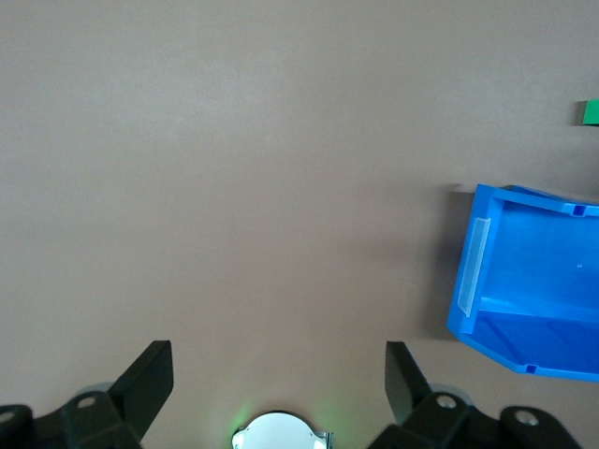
[request] I need to know which of the spot at (565, 434) and the bin seen at (468, 281) is farther from the camera.
[reply] the bin seen at (468, 281)
[request] I need to know which of the spot at (217, 359) and the spot at (513, 19) is farther from the camera.
[reply] the spot at (217, 359)
[request] I need to know which of the spot at (334, 60) and the spot at (55, 201) is farther from the camera.
[reply] the spot at (55, 201)
[request] What depth would a depth sensor at the camera report for the spot at (203, 317)? A rough figure will do.
[reply] 64 cm
